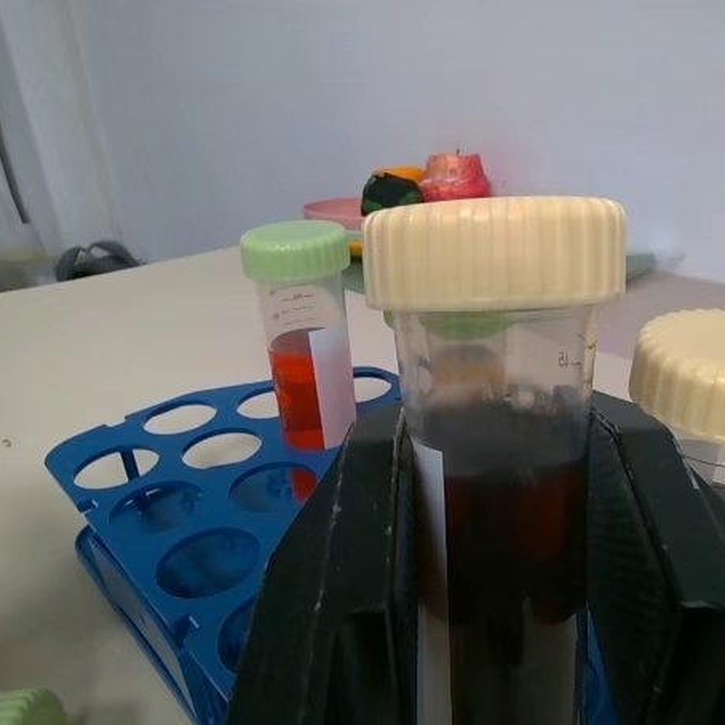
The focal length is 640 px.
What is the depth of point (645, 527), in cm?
6.3
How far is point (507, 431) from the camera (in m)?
0.073
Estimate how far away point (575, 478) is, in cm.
7.7
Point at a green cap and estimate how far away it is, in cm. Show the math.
Position in the image: (294, 251)
Edges: (243, 258), (348, 244)
Size in pixels = √((348 - 243)² + (258 - 244)²) = 106 px
True size ≈ 3.3 cm
Distance from the camera = focal length × true size / size in pixels = 640 × 3.3 / 106 = 19.9 cm
